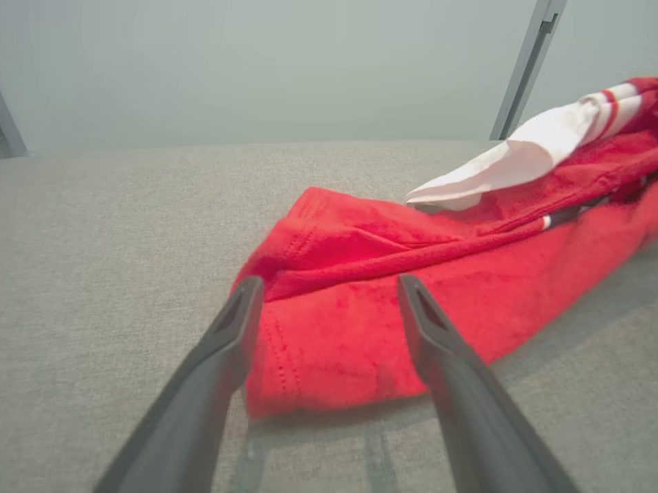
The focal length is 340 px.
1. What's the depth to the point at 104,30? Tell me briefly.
The distance between the lens and the point at 104,30 is 51.1 cm.
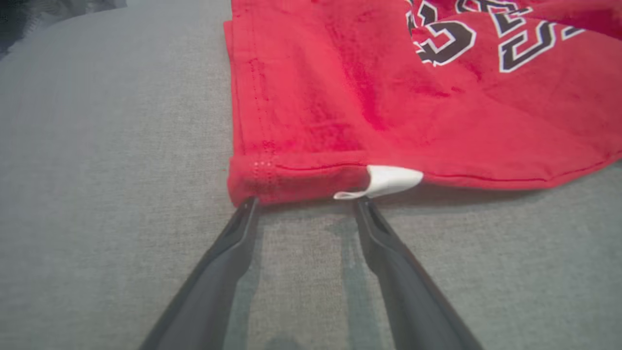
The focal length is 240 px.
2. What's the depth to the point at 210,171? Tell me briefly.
The distance between the lens and the point at 210,171 is 14.2 cm.
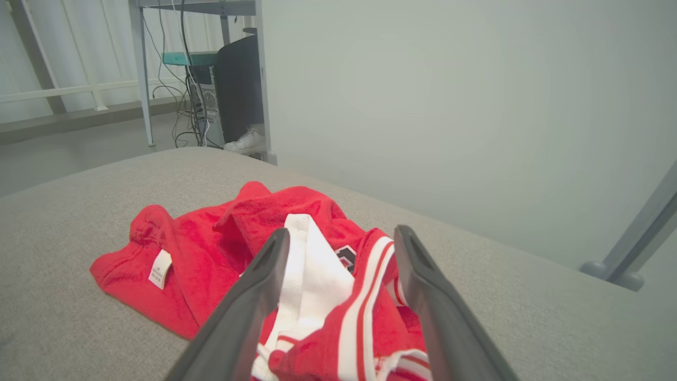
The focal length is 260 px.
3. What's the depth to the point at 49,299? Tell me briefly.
The distance between the lens and the point at 49,299 is 22.3 cm.
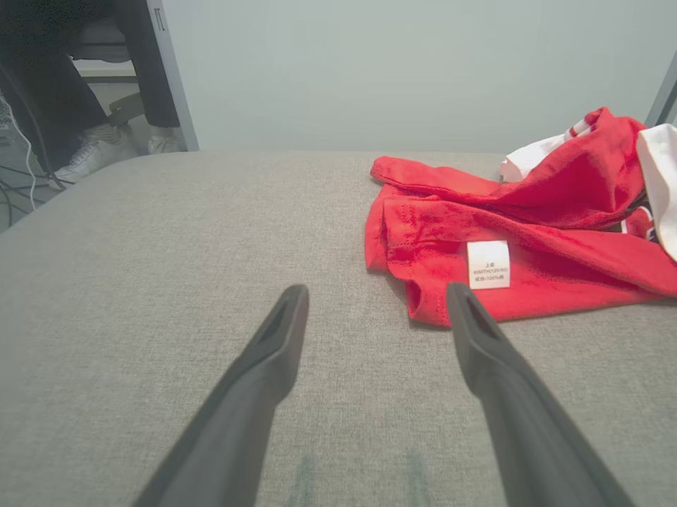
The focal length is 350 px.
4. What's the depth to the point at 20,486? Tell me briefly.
The distance between the lens and the point at 20,486 is 16.5 cm.
